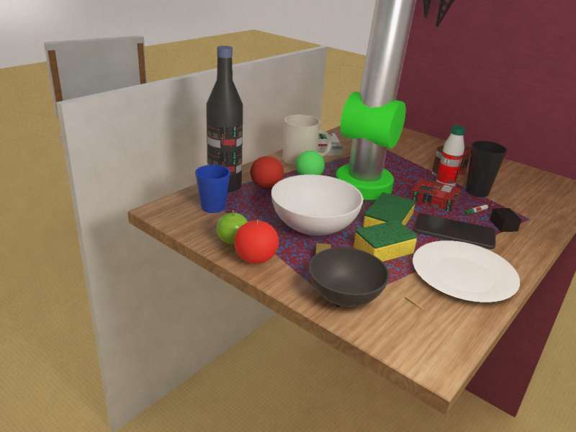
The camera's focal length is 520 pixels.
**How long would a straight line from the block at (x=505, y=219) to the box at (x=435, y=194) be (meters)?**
0.152 metres

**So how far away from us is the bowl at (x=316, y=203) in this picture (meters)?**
1.091 metres

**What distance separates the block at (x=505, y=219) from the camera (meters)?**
1.054 metres

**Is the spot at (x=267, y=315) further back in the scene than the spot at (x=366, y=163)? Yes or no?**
Yes

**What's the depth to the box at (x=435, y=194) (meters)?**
1.134 metres

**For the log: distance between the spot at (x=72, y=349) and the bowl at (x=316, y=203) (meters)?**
1.201 metres

